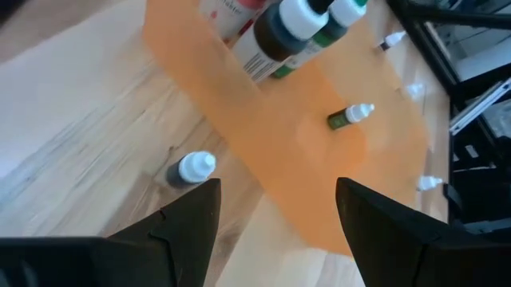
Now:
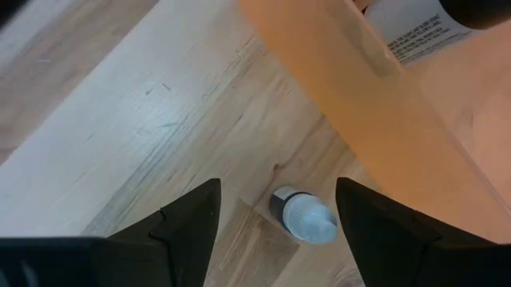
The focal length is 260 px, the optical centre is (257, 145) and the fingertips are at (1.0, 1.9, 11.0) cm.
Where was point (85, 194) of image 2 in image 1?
out of view
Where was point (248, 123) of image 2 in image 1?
[149, 117]
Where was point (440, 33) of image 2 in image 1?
[261, 63]
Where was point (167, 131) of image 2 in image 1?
[81, 115]
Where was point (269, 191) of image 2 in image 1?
[166, 166]
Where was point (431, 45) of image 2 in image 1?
[259, 70]
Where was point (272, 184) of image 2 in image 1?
[168, 161]
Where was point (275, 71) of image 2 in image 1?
[169, 85]
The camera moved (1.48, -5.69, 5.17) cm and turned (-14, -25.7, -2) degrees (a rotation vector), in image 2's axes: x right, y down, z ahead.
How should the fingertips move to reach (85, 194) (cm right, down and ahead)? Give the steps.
In image 1: out of view, so can't triangulate
Estimated depth ≈ 12.0 cm
Right of the camera = (x - centre x) × depth / focal length = (85 - 257) × 12.0 / 260 = -7.9 cm
Down from the camera = (y - centre y) × depth / focal length = (194 - 145) × 12.0 / 260 = 2.3 cm
From the fingertips = (right, down, depth) - fingertips = (-7.9, 2.3, 12.0) - (1.0, 1.9, 11.0) = (-8.9, 0.4, 1.0) cm
Would closing now pinch that exact spot? no
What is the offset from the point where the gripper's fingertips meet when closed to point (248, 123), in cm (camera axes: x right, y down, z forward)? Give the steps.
In image 1: (149, 117)
Lens distortion: small
Without the rotation = (149, 117) rotated by (14, 25.7, 2) degrees = (271, 52)
Disparity in y = 52 - 123 = -71 px
Pixels from centre = 52 - 145 = -93 px
Depth = (focal length × move down - pixels from centre × move ahead) / disparity = (260 × (-5.69) - (-93) × 5.17) / (-71) = (-1479.4 - (-480.81)) / (-71) = -998.59 / (-71) = 14.1 cm
Right of the camera = (x - centre x) × depth / focal length = (248 - 257) × 14.1 / 260 = -0.5 cm
Down from the camera = (y - centre y) × depth / focal length = (123 - 145) × 14.1 / 260 = -1.2 cm
From the fingertips = (right, down, depth) - fingertips = (-0.5, -1.2, 14.1) - (1.0, 1.9, 11.0) = (-1.5, -3.1, 3.1) cm
Would closing now pinch that exact spot? no
